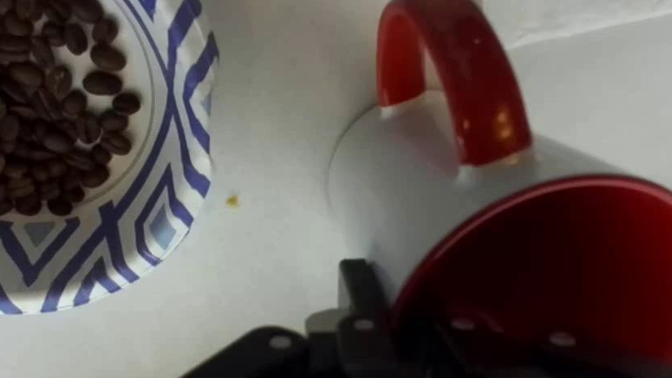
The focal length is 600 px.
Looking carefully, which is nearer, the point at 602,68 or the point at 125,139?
the point at 125,139

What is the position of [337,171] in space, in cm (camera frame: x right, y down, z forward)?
(0.0, -0.6, 22.7)

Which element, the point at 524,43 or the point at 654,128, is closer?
the point at 524,43

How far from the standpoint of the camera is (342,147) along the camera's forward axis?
0.766 ft

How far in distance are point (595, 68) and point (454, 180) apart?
139 mm

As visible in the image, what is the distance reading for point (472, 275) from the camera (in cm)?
21.2

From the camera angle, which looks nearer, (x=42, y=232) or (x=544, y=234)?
(x=544, y=234)

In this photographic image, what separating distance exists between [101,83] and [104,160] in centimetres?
3.0

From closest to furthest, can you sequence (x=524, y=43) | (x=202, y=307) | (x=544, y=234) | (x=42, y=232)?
(x=544, y=234) → (x=42, y=232) → (x=524, y=43) → (x=202, y=307)

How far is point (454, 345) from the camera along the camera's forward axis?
4.78 inches

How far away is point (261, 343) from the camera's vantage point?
0.116 m

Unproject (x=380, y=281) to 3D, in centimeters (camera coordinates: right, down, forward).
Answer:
(1.1, 2.4, 15.2)

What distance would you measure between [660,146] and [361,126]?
0.138 metres

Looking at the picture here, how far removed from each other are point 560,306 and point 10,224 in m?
0.200

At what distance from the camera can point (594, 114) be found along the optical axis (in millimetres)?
262

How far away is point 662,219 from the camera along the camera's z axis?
0.155 meters

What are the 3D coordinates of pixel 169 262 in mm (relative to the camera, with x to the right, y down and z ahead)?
(-72, 32, 252)

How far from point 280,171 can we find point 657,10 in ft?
0.515

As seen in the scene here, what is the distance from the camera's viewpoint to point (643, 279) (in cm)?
17.2

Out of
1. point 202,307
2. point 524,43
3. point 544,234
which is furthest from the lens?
point 202,307

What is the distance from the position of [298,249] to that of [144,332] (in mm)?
81

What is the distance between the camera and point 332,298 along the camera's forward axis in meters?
0.275

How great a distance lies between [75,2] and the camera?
20.0cm
